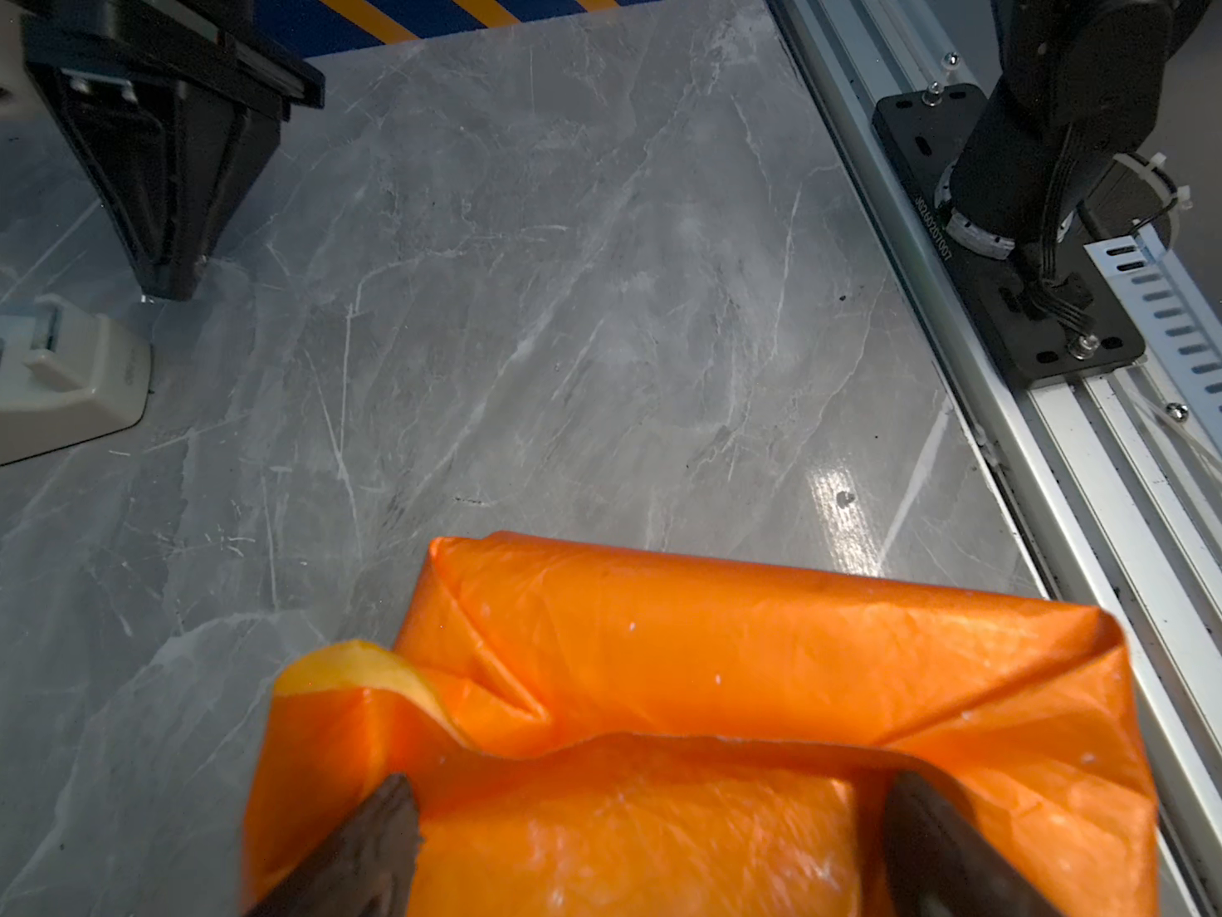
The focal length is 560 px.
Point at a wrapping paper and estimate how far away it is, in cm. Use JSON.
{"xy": [738, 657], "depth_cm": 11.1}
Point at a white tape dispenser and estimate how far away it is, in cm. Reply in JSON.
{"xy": [5, 387], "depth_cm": 25.1}
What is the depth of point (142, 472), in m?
0.27
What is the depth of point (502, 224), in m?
0.33
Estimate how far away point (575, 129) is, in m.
0.36
